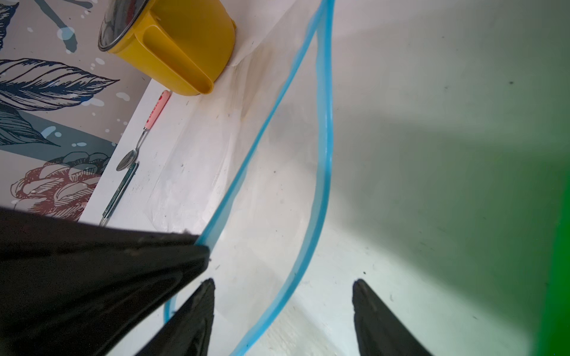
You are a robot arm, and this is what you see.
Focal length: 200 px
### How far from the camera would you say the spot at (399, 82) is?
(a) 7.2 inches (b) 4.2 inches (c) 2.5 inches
(a)

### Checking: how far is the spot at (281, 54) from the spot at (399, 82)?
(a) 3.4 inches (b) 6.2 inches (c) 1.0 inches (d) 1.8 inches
(b)

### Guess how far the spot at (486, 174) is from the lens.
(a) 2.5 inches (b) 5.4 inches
(b)

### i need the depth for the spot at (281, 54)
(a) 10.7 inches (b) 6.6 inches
(a)

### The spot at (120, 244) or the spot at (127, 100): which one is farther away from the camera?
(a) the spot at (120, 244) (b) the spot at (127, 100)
(b)

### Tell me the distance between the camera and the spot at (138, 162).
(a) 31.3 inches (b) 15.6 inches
(b)

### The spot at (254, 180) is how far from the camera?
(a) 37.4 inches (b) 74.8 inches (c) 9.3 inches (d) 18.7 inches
(c)

